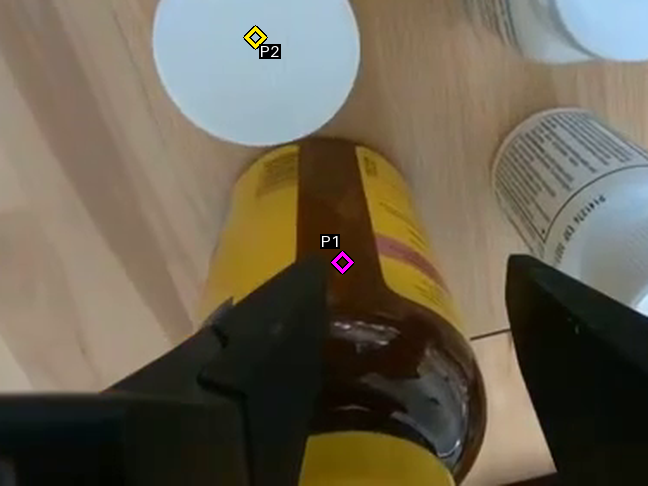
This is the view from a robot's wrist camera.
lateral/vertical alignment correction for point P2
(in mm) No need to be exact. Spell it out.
Thirty-five millimetres to the left; forty-two millimetres up.
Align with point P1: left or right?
Left.
